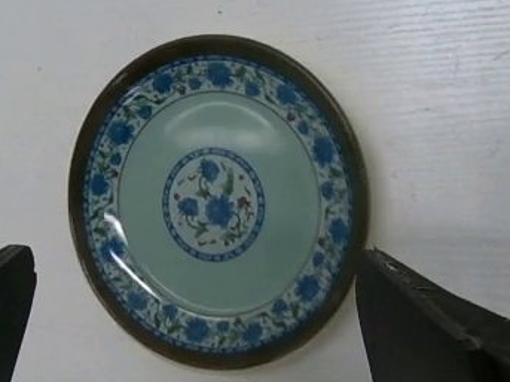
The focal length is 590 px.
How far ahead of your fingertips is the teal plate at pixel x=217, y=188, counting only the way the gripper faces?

10.2 cm.

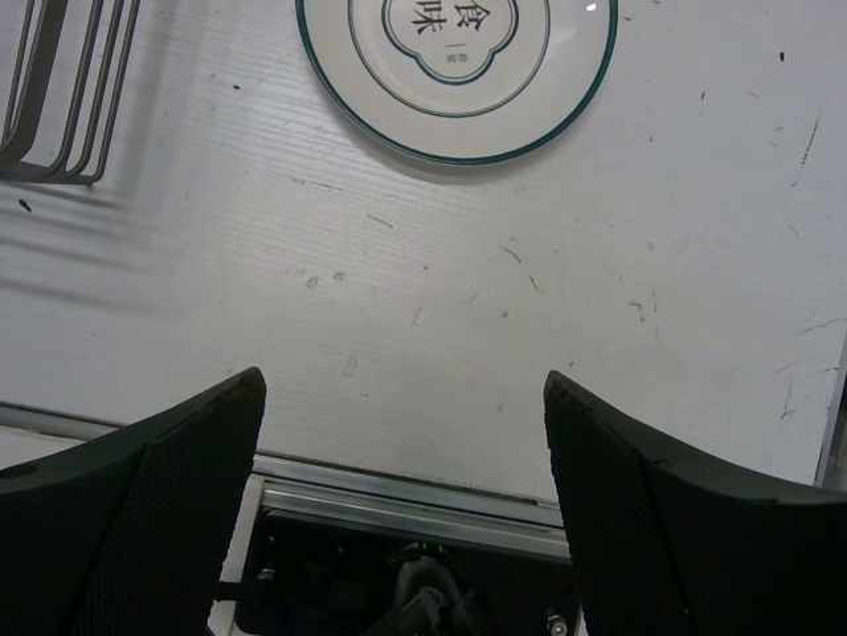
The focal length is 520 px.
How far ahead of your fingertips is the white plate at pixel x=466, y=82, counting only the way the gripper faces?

21.5 cm.

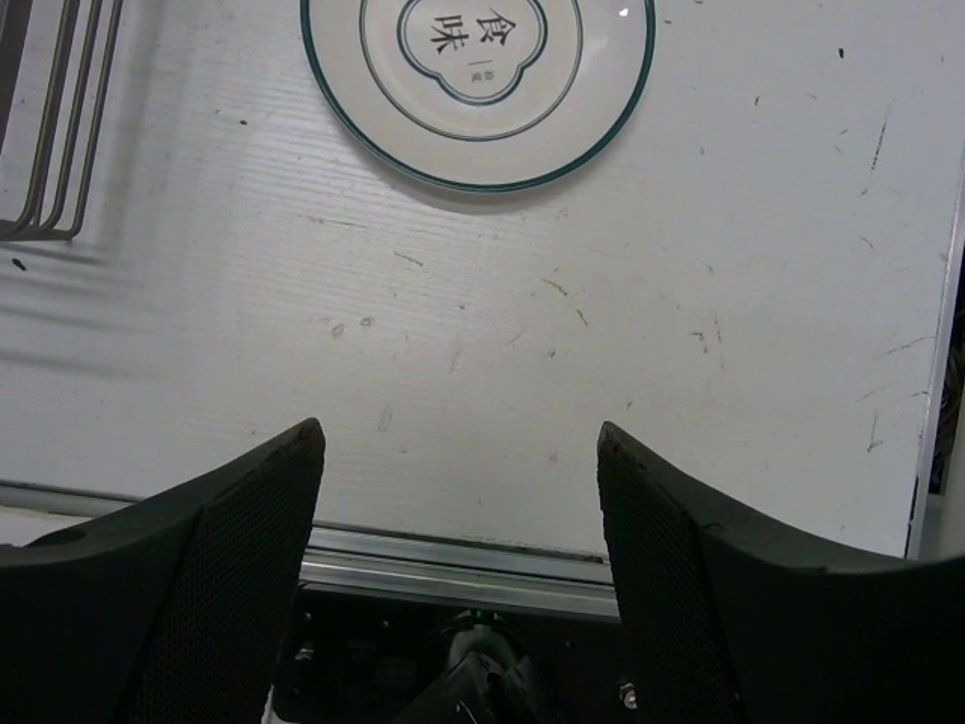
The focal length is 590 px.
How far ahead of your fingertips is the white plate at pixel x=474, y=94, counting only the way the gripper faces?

22.5 cm.

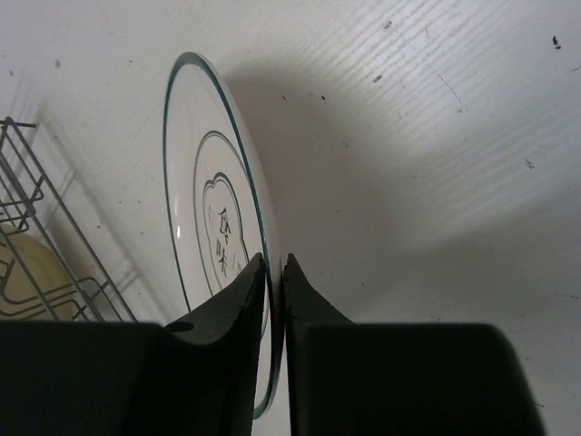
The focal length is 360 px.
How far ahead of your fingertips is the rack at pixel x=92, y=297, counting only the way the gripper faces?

8.7 cm.

